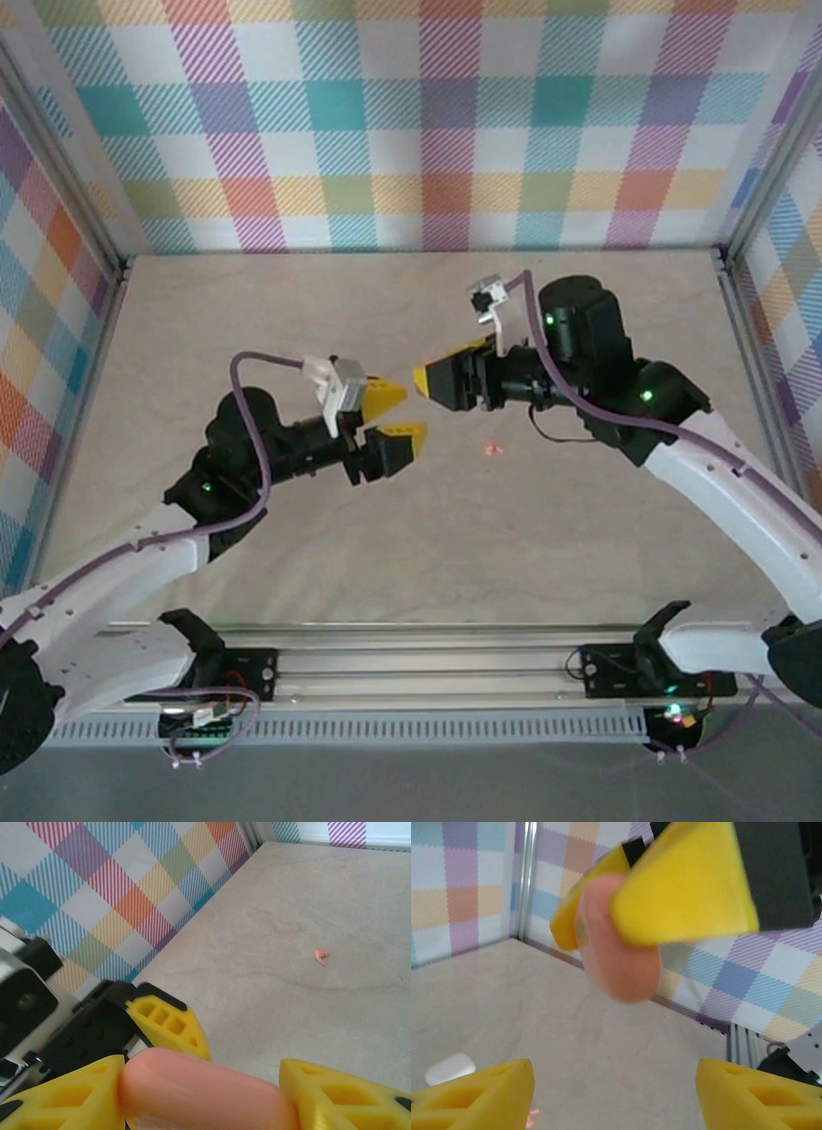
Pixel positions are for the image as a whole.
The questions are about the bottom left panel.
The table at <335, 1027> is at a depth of 15 inches.
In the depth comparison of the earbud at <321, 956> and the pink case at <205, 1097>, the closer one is the pink case.
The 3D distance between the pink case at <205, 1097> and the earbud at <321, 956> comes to 18 inches.
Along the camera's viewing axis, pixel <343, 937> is 18 inches out.
